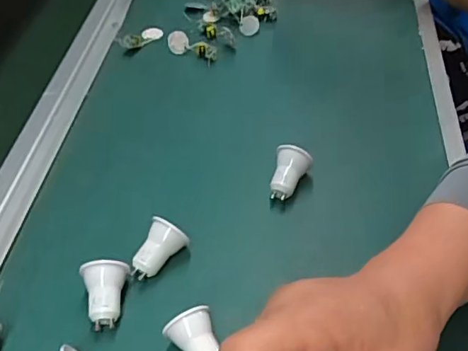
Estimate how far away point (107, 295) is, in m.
0.34
